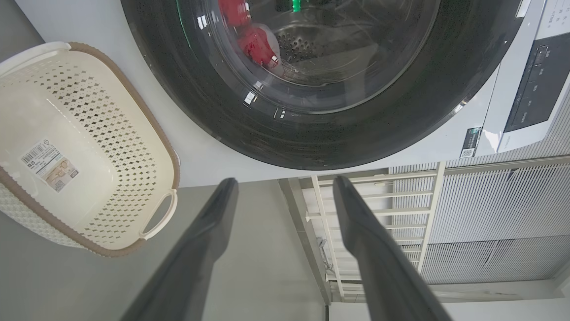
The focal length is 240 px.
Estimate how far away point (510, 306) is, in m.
2.686
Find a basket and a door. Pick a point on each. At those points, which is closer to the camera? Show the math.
Basket: pixel (117, 135), depth ~ 48.2 cm
Door: pixel (413, 111), depth ~ 36.3 cm
Compare the depths: 36.3 < 48.2
Answer: door
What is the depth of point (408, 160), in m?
0.471
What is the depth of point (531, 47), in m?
0.325
